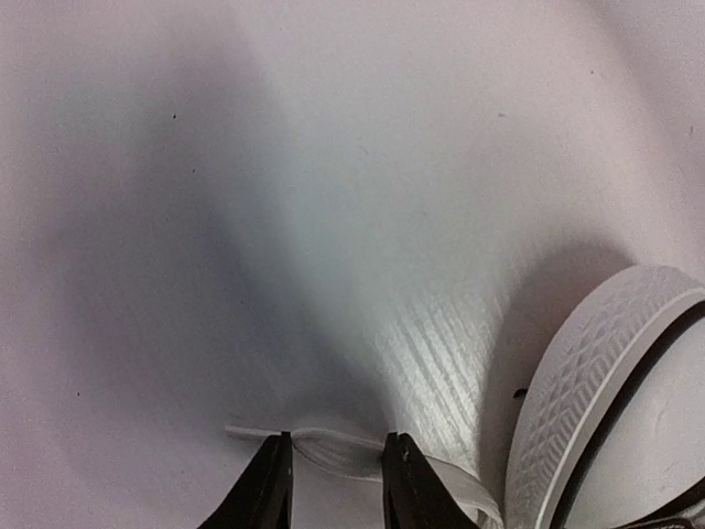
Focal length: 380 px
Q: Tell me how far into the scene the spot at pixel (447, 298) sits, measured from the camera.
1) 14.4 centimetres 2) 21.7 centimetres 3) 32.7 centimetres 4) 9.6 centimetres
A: 4
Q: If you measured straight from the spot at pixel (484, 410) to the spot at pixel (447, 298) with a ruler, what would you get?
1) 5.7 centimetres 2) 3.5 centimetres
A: 2
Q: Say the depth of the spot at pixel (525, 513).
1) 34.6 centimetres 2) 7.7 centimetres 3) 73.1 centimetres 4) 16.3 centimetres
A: 2
